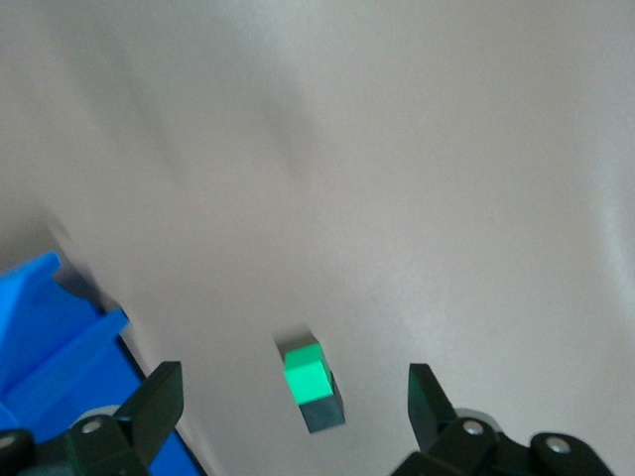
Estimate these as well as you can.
Tell me if the surface at <206, 360> is nearer to the camera than 6 inches.
No

From the camera, how far is the surface at <170, 359>? Roughly is fine. Don't use digits.
Fifteen inches

What's the 3D distance the surface at <536, 329> to the surface at <188, 305>? Roughly is fine. Don't use digits.
Fourteen inches

Depth-wise, the surface at <45, 84> or the surface at <536, 329>: which comes first?
The surface at <45, 84>

What depth would a depth sensor at the camera report for the surface at <72, 344>? Roughly is fine. Don't use digits.
Eleven inches

Judge whether the surface at <413, 225> lies more than 30 inches away from the camera.
No

Could you work out the distance between the surface at <206, 360> and the surface at <45, 84>? Roughly is fine. Don't use digits.
Eleven inches

What is the Euclidean distance between the surface at <413, 225> and the surface at <170, 359>? Roughly is fine. Don't use digits.
Eleven inches

